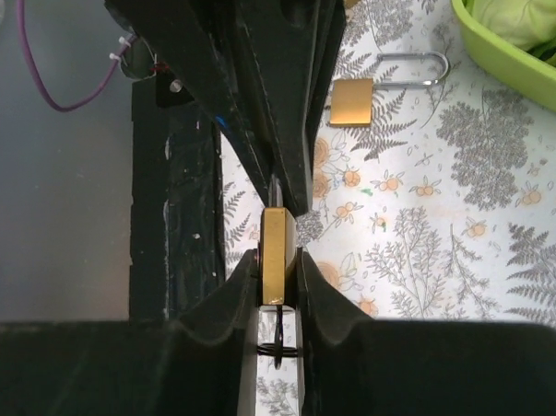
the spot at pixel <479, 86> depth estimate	0.381 metres
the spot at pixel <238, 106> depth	0.104 metres
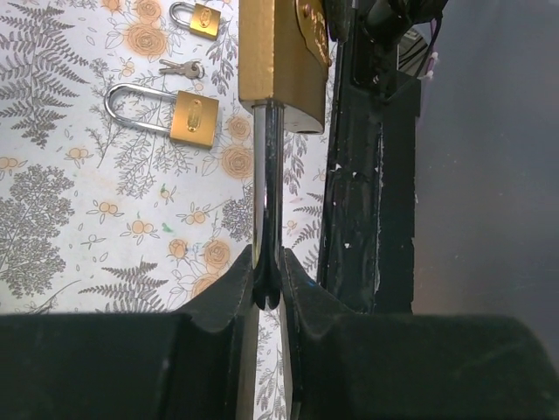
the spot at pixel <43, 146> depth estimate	0.324 metres
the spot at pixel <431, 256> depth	0.445 metres
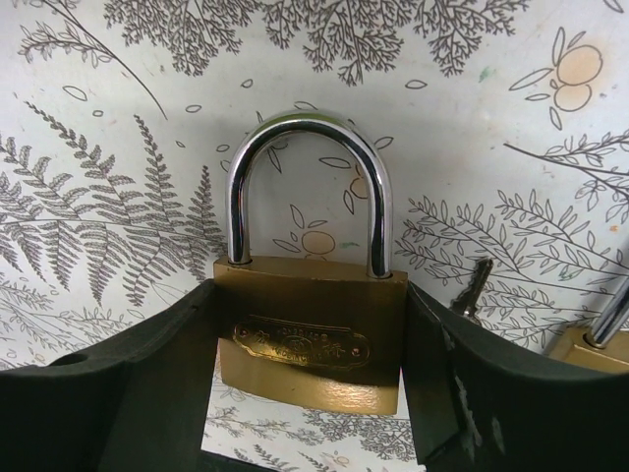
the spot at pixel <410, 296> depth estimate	0.125 metres
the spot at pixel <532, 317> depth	0.146 metres
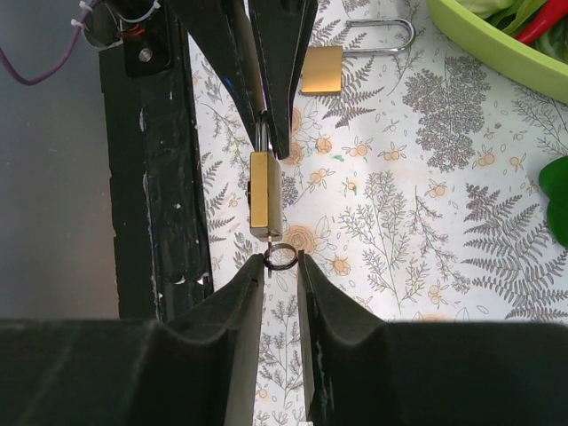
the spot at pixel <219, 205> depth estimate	0.424 metres
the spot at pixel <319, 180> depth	0.401 metres
